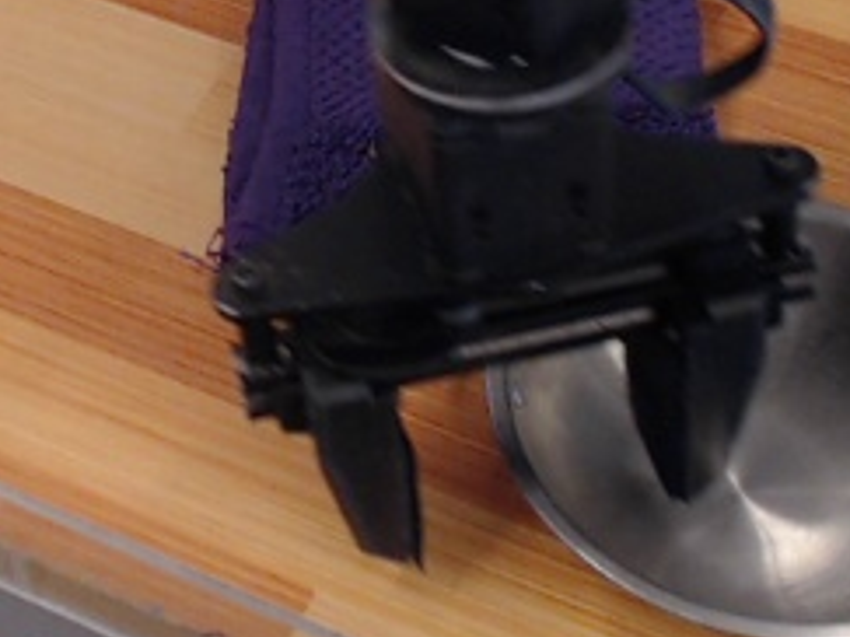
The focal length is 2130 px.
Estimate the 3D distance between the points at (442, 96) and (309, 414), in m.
0.070
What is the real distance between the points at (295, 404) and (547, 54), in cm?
8.9
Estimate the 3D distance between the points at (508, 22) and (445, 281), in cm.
5.6
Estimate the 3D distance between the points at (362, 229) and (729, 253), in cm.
6.2
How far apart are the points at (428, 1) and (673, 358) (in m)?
0.094
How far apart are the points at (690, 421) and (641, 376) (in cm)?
2.7
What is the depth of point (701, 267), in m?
0.358
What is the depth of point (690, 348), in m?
0.357
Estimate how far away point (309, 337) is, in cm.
35.4
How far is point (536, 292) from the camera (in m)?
0.342
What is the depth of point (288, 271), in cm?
35.1
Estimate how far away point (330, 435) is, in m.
0.355
